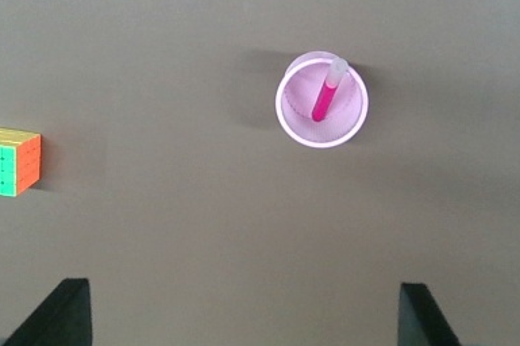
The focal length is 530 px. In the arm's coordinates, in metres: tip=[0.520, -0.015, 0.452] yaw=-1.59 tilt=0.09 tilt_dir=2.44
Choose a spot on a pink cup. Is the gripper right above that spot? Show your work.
Pink cup: at (299, 87)
Where the gripper would land: (291, 110)
Error right in the picture ~ 0.009 m
Error up in the picture ~ 0.025 m
Picture right, in the arm's axes = (cos(yaw), sin(yaw)) = (cos(-1.59), sin(-1.59)) = (-0.019, -1.000)
Picture up, in the arm's axes = (-sin(yaw), cos(yaw)) = (1.000, -0.019)
Move = error right * picture right + error up * picture up = 0.009 * (-0.019, -1.000) + 0.025 * (1.000, -0.019) = (0.025, -0.009) m
New position = tip + move = (0.520, -0.015) + (0.025, -0.009) = (0.545, -0.024) m
Length of the move = sqrt(0.025**2 + (-0.009)**2) = 0.027 m
Lined up (within 0.02 m)? 0.027 >= 0.02, so no
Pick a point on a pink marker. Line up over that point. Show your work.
Pink marker: at (338, 66)
Where the gripper would land: (291, 110)
Error right in the picture ~ 0.048 m
Error up in the picture ~ 0.053 m
Picture right, in the arm's axes = (cos(yaw), sin(yaw)) = (cos(-1.59), sin(-1.59)) = (-0.019, -1.000)
Picture up, in the arm's axes = (-sin(yaw), cos(yaw)) = (1.000, -0.019)
Move = error right * picture right + error up * picture up = 0.048 * (-0.019, -1.000) + 0.053 * (1.000, -0.019) = (0.052, -0.049) m
New position = tip + move = (0.520, -0.015) + (0.052, -0.049) = (0.572, -0.064) m
Length of the move = sqrt(0.052**2 + (-0.049)**2) = 0.071 m
Lined up to begin with (within 0.02 m)? 0.071 >= 0.02, so no
